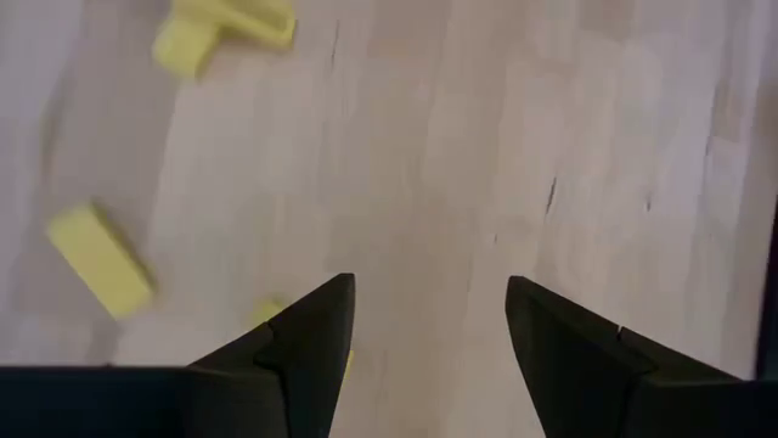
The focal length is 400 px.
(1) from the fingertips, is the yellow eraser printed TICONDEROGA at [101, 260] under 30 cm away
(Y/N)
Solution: Y
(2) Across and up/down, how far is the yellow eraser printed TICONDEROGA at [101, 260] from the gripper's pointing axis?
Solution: 15.5 cm to the left / 2.8 cm down
